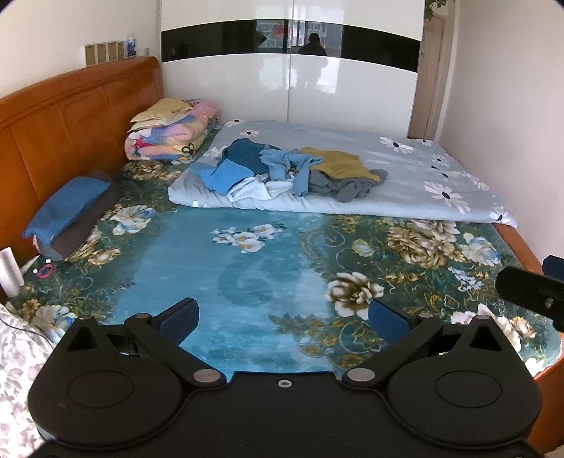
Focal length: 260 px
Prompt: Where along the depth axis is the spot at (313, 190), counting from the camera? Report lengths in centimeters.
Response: About 96.1 cm

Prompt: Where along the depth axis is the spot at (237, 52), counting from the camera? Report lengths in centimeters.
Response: About 166.0 cm

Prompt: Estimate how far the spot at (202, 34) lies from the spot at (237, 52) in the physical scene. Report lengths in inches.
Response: About 13.4 in

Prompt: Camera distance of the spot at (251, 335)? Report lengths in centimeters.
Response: About 56.2 cm

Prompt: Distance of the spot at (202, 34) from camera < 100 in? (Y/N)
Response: Y

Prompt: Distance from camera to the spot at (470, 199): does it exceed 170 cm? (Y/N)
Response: N

